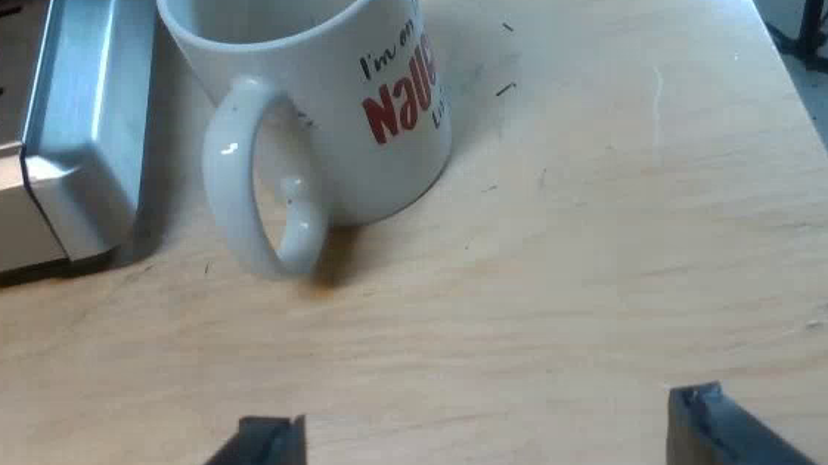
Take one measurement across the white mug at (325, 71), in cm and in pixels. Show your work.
Real span ≈ 7.8 cm
Opposite edges: (212, 101), (429, 45)
Span in pixels = √((429 − 212)² + (101 − 45)²) = 224 px
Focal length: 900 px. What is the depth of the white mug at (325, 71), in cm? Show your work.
Distance from the camera = focal length × real span ÷ span in pixels = 900 × 7.8 ÷ 224 = 31.3 cm
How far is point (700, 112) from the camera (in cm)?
35.3
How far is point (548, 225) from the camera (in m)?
0.34
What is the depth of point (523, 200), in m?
0.34
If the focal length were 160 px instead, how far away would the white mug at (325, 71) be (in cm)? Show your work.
Distance from the camera = focal length × real span ÷ span in pixels = 160 × 7.8 ÷ 224 = 5.6 cm
